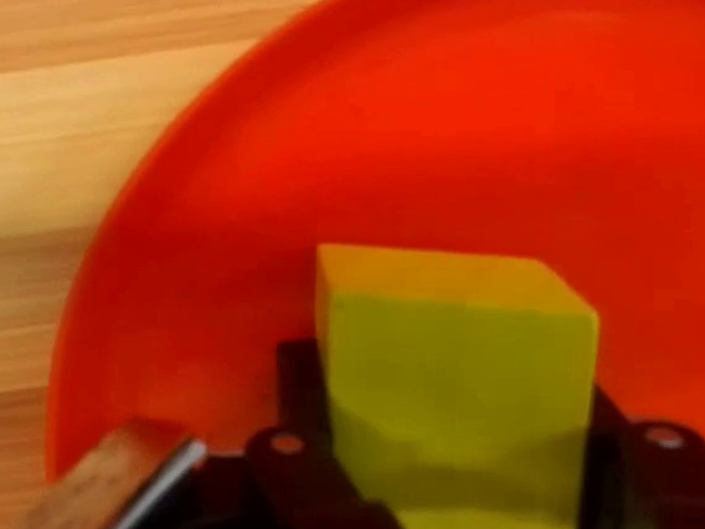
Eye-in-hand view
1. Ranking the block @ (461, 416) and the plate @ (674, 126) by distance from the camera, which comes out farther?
Comparing the block @ (461, 416) with the plate @ (674, 126), the object at greater depth is the plate.
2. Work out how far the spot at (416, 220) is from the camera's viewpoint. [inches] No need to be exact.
The spot at (416, 220) has a depth from the camera of 7 in.
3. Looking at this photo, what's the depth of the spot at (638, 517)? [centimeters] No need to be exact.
The spot at (638, 517) appears at a camera distance of 11 cm.
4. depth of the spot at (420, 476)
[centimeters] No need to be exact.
The range from the camera to the spot at (420, 476) is 14 cm.
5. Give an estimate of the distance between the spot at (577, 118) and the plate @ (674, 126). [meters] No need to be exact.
The plate @ (674, 126) lies at a distance from the spot at (577, 118) of about 0.02 m.
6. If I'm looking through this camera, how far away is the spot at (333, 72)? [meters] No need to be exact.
The distance from the camera to the spot at (333, 72) is 0.18 m.
